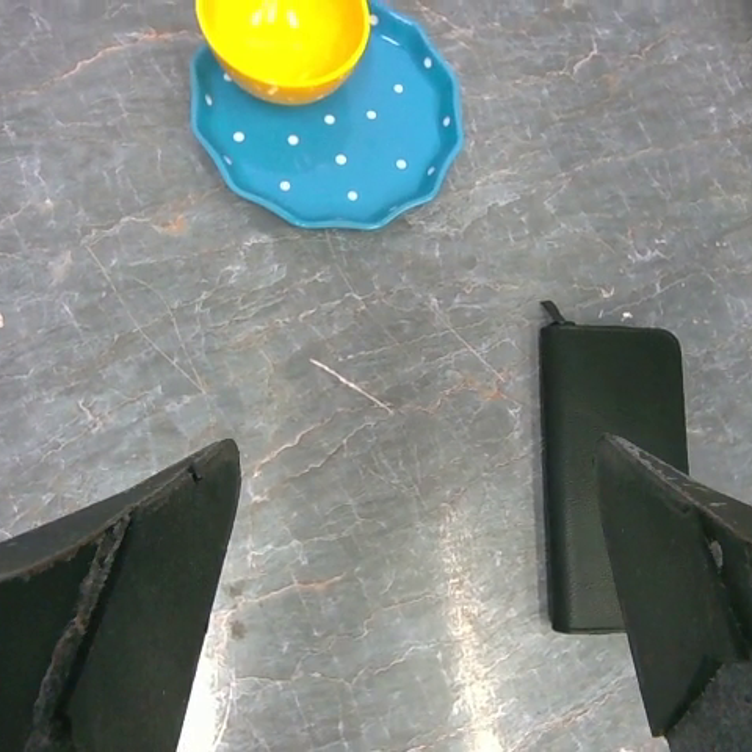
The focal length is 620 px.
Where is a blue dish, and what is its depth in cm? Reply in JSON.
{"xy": [347, 160], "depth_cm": 45.5}
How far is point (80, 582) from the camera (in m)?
0.081
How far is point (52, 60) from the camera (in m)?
0.428
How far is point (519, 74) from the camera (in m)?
0.516
